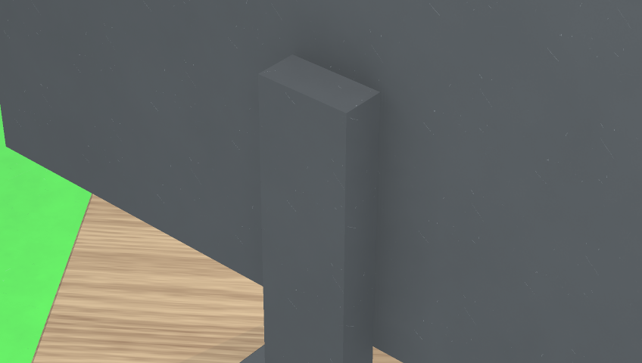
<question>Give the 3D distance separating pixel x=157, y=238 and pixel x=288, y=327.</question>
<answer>Close to 30.6 cm.</answer>
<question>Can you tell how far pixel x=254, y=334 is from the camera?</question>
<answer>Estimated at 101.0 cm.</answer>
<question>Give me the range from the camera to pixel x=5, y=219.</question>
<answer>Somewhere near 216.6 cm.</answer>
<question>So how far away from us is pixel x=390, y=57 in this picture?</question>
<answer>Looks like 71.0 cm.</answer>
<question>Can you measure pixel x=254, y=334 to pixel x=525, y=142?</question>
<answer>That's roughly 37.7 cm.</answer>
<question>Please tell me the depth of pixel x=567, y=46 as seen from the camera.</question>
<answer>That's 63.9 cm.</answer>
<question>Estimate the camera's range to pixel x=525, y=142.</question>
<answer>67.8 cm or so.</answer>
